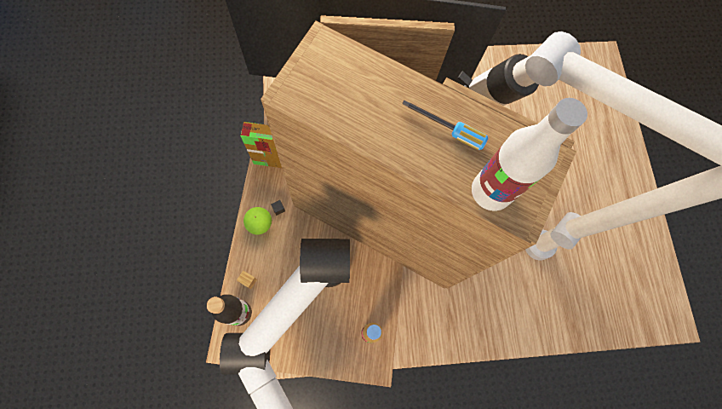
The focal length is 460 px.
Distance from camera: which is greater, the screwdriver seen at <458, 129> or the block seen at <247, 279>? the block
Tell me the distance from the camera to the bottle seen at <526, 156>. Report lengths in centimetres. approx. 49.6 centimetres
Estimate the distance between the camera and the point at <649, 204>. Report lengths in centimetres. approx. 75.8 centimetres
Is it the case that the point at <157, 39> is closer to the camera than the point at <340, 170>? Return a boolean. false
